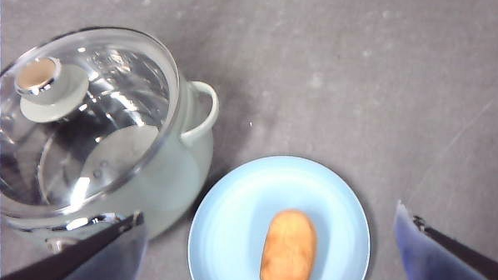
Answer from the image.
Q1. Please tell me how far I should go up or down in the gripper frame to center on the potato seen at (288,254).
A1. down by 15.7 centimetres

Q2. Does the potato seen at (288,254) lie on the left-hand or right-hand side of the gripper?
A2. right

Q3. In this picture, the plate seen at (225,234) is left of the gripper or right?
A3. left

Q4. Moving forward 12 centimetres along where it's aimed, does the hand stay short of the potato seen at (288,254)? Write 1 for yes and 0 for no.
A4. 1

Q5. Is the plate seen at (225,234) higher or lower than the gripper's aim point in the wrist camera, and by what distance?
A5. down by 18.0 centimetres

